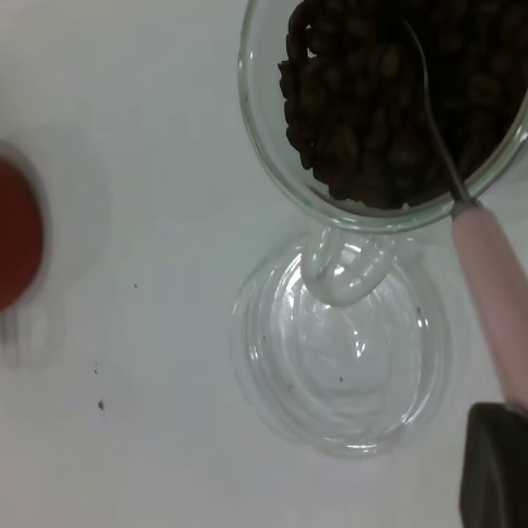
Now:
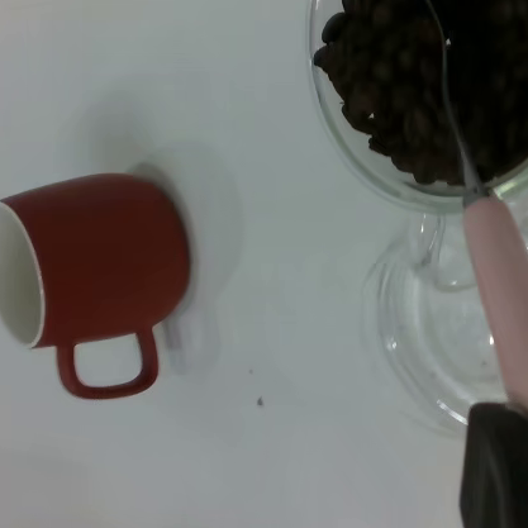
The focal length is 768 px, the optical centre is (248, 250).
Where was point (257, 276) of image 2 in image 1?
[117, 274]
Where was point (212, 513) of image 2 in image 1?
[27, 519]
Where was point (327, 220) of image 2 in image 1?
[201, 225]
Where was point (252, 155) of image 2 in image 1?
[129, 149]
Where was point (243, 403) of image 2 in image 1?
[82, 404]
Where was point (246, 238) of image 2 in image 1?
[110, 233]
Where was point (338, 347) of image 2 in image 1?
[196, 353]
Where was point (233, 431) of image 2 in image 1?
[65, 433]
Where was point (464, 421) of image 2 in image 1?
[315, 434]
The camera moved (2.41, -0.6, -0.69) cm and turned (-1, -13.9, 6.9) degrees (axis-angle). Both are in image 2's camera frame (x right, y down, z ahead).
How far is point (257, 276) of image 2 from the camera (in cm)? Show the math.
Match in image 1: (117, 274)
Lens distortion: small
Without the rotation = (117, 274) rotated by (1, 13.9, -6.9) degrees = (307, 265)
Shift in x = 307 - 257 = 50 px
Pixels from centre = 307 - 248 = 59 px
Depth = (focal length × move right - pixels from centre × move ahead) / shift = (768 × 2.41 - 59 × (-0.69)) / 50 = (1850.88 - (-40.71)) / 50 = 1891.59 / 50 = 37.8 cm
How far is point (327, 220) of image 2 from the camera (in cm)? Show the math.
Match in image 1: (201, 225)
Lens distortion: small
Without the rotation = (201, 225) rotated by (1, 13.9, -6.9) degrees = (385, 206)
Shift in x = 385 - 327 = 58 px
Pixels from centre = 385 - 248 = 137 px
Depth = (focal length × move right - pixels from centre × move ahead) / shift = (768 × 2.41 - 137 × (-0.69)) / 58 = (1850.88 - (-94.53)) / 58 = 1945.41 / 58 = 33.5 cm
